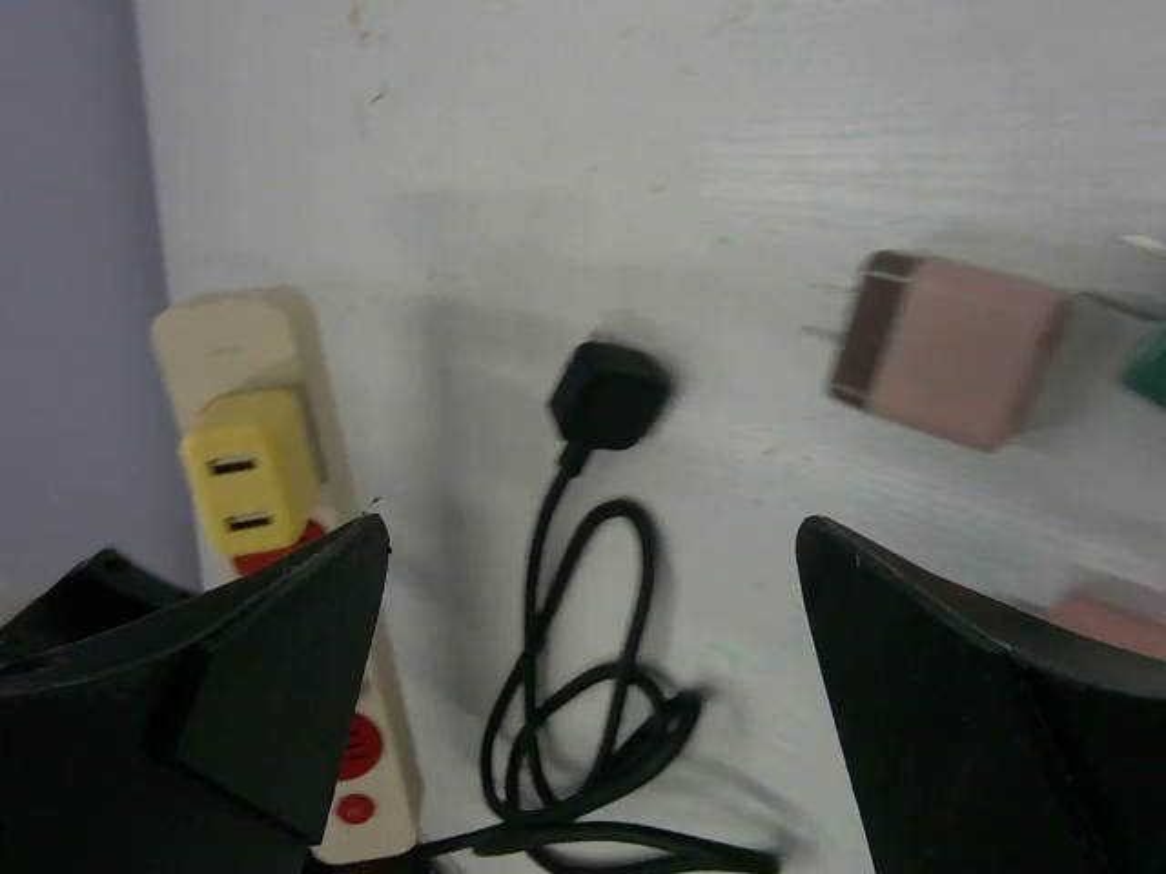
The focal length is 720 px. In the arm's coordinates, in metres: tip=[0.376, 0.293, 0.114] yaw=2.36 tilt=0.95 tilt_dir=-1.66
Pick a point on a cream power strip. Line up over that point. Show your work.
Cream power strip: at (237, 345)
Spot straight below the gripper: (815, 456)
Error right in the image ≈ -0.150 m
Error up in the image ≈ 0.035 m
Image right, in the arm's axes = (cos(yaw), sin(yaw)) = (cos(2.36), sin(2.36)) = (-0.710, 0.704)
Image up, in the arm's axes = (-sin(yaw), cos(yaw)) = (-0.704, -0.710)
Move = error right × image right + error up × image up = -0.150 × (-0.710, 0.704) + 0.035 × (-0.704, -0.710) = (0.082, -0.130) m
Goal = tip + move = (0.376, 0.293) + (0.082, -0.130) = (0.458, 0.163) m
Length of the move = √(0.082² + (-0.130)²) = 0.154 m
Lined up to begin with (within 0.02 m)? 0.154 ≥ 0.02, so no
